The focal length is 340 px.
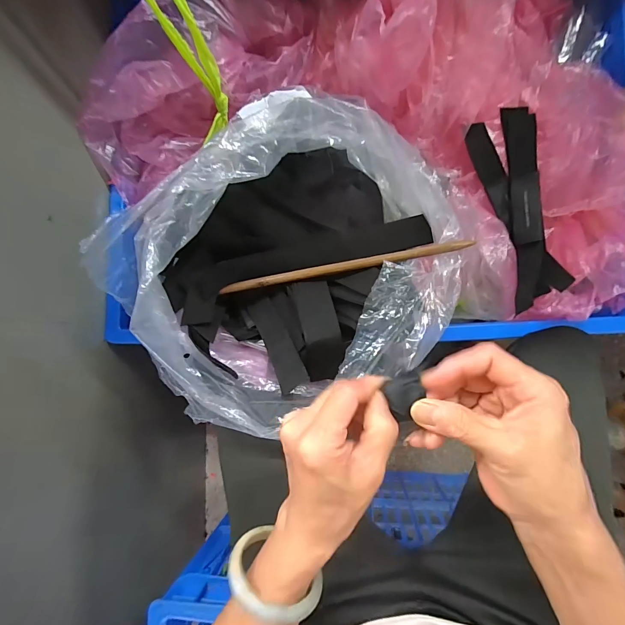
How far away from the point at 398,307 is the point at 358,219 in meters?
0.149

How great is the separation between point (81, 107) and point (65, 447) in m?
0.491

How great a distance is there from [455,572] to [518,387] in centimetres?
25.9

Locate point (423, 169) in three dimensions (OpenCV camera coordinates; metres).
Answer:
(0.134, -0.172, 0.413)

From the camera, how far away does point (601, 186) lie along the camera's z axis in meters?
0.494

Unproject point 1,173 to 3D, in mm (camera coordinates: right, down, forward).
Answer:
(-371, -166, 408)

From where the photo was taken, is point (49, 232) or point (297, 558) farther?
point (49, 232)

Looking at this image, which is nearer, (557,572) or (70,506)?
(557,572)

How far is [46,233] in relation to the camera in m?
0.460

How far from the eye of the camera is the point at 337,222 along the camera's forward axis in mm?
466

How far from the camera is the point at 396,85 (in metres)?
0.523

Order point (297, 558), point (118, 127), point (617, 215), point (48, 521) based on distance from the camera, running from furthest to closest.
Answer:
1. point (118, 127)
2. point (617, 215)
3. point (48, 521)
4. point (297, 558)

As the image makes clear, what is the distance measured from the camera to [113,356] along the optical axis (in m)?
0.579

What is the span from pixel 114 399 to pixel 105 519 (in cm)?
18.4

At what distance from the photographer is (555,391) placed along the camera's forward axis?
20.4 cm

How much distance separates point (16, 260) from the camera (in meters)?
0.419

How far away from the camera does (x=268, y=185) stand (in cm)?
44.8

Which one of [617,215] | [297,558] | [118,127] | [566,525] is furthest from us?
[118,127]

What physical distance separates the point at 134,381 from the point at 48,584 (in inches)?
11.75

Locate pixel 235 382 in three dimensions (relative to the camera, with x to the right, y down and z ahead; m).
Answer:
(-0.099, 0.090, 0.440)

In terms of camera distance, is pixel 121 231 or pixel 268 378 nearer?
pixel 121 231

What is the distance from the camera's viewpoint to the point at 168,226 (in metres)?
0.382

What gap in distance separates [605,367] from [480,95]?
0.763 m
